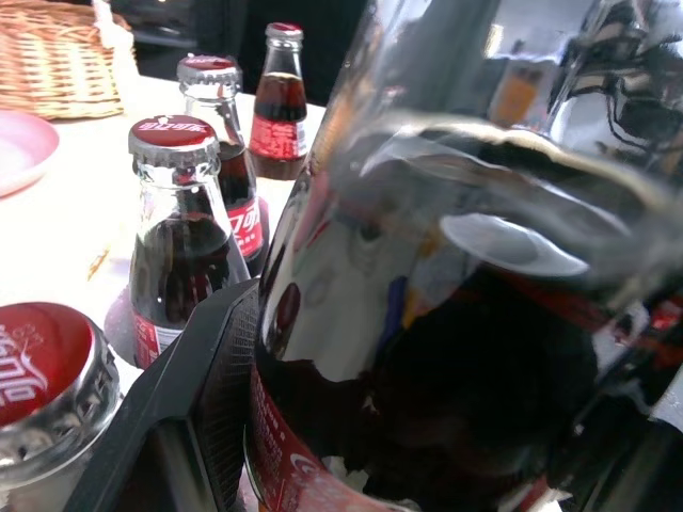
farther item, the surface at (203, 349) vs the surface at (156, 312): the surface at (156, 312)
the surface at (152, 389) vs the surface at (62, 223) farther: the surface at (62, 223)
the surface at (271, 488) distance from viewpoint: 6.8 cm
